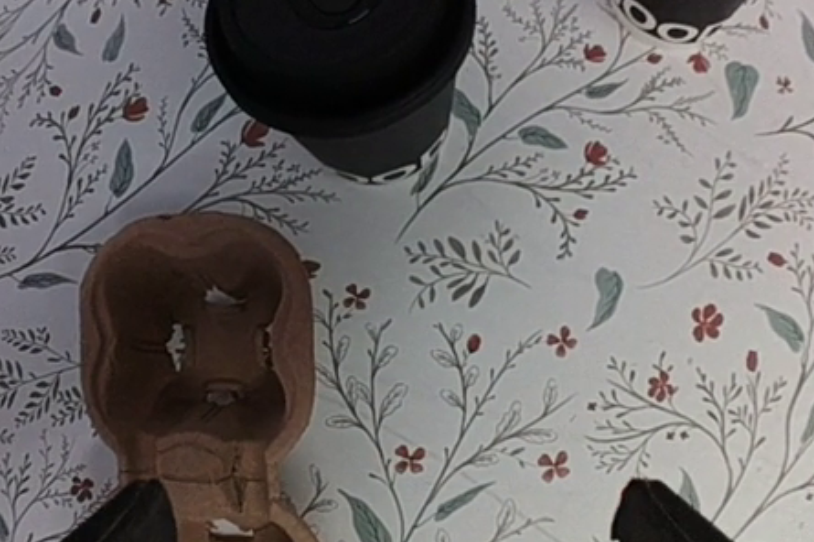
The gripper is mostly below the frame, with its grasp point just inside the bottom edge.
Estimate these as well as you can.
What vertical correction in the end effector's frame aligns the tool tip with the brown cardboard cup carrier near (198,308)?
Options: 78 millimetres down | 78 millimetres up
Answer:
78 millimetres down
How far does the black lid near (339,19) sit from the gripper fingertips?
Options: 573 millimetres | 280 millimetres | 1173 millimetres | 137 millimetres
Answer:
137 millimetres
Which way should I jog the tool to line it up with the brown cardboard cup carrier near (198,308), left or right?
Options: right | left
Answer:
left
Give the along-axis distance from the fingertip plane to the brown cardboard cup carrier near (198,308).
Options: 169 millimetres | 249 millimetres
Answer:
169 millimetres
